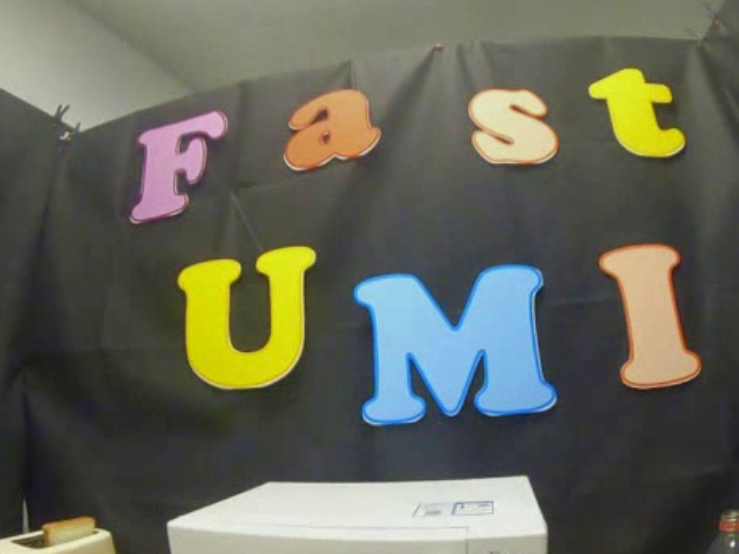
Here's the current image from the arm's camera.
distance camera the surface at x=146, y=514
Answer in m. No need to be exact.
around 0.88 m
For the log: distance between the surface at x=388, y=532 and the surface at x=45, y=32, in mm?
around 2512 mm
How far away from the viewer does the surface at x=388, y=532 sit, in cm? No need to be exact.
around 41 cm
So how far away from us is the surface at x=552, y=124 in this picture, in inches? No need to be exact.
around 41 in
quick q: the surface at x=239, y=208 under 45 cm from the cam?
no
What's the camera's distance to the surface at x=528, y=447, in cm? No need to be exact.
around 79 cm
